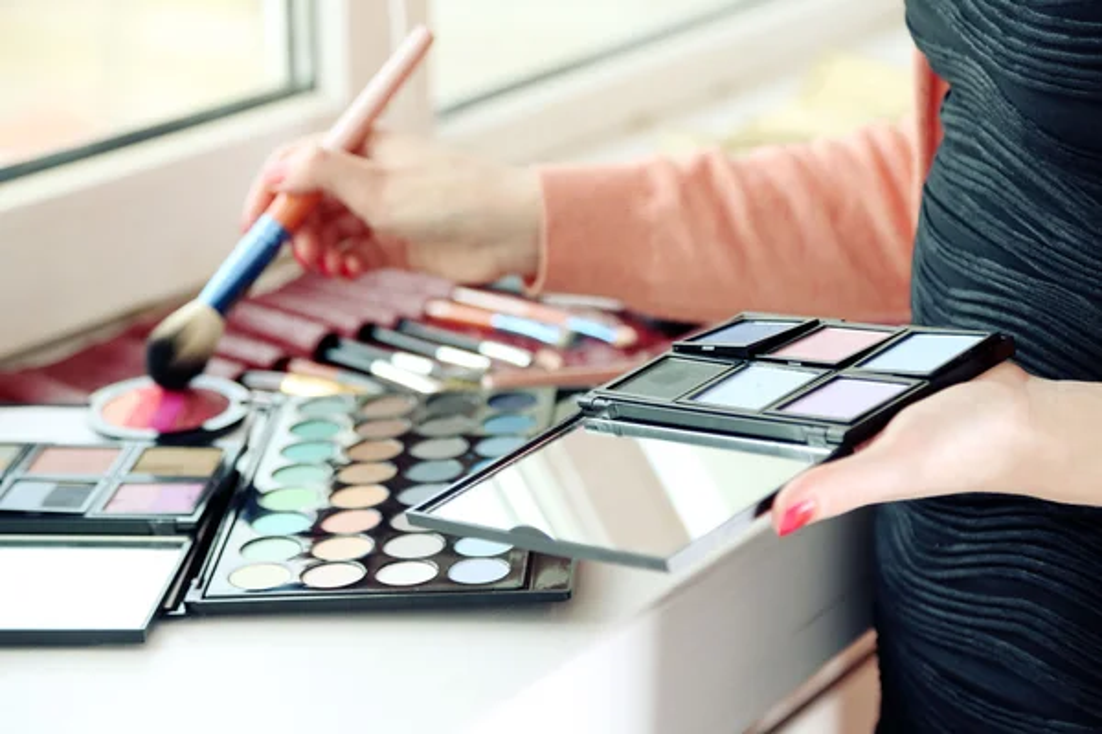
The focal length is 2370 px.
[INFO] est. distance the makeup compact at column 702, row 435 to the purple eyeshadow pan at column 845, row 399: 0.046 m
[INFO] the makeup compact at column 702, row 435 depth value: 0.749 m
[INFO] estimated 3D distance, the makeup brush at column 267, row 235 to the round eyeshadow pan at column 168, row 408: 0.080 m
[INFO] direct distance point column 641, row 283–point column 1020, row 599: 0.229 m
